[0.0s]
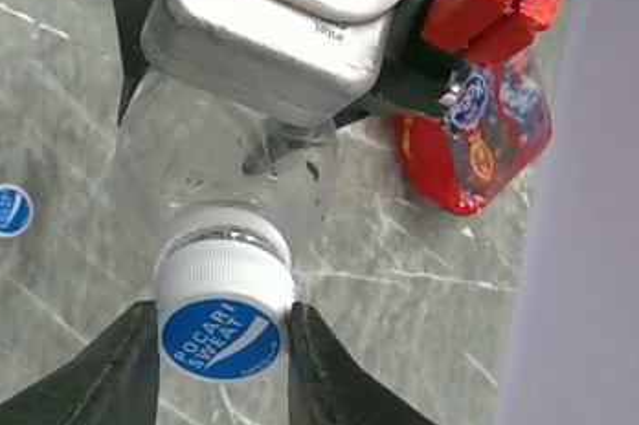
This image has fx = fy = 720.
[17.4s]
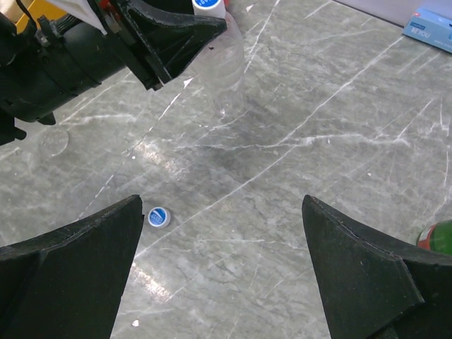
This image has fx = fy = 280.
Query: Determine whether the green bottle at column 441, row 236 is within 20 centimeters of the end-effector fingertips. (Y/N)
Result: N
